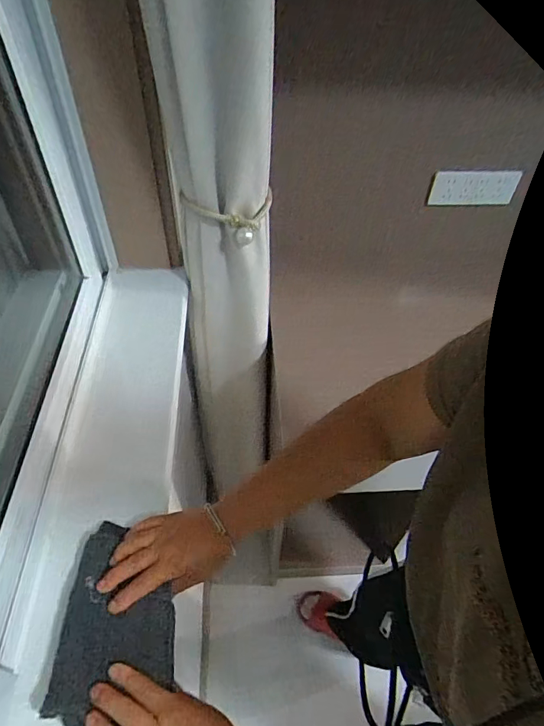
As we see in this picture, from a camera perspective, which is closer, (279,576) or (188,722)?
(188,722)

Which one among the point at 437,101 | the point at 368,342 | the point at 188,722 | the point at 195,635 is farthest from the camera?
the point at 195,635

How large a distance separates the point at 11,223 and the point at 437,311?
36.14 inches

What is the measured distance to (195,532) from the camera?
48.8 centimetres

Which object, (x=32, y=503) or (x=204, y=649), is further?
(x=204, y=649)

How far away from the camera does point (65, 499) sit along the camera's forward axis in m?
0.532

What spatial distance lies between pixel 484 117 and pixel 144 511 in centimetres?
100.5

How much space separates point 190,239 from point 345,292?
0.419 m

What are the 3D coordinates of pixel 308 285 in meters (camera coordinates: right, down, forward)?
(0.083, -0.177, 1.015)

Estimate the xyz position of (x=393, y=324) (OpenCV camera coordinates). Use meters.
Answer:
(0.295, -0.093, 1.066)

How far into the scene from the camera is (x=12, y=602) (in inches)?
17.90

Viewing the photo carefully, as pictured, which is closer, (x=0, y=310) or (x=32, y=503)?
(x=32, y=503)

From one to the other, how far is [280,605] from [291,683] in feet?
0.625

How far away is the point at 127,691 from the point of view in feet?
1.334

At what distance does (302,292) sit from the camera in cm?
101.1

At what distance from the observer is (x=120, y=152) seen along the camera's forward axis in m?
0.763

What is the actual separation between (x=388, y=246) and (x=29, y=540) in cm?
94.2

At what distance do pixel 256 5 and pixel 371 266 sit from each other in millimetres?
620

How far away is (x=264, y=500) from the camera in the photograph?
0.488m

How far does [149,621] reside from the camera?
1.507ft

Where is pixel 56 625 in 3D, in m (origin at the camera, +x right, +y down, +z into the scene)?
(-0.236, 0.287, 0.463)

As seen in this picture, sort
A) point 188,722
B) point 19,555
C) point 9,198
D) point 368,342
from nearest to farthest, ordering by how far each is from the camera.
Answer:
point 188,722 < point 19,555 < point 9,198 < point 368,342

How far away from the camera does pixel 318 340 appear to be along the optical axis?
3.443 ft
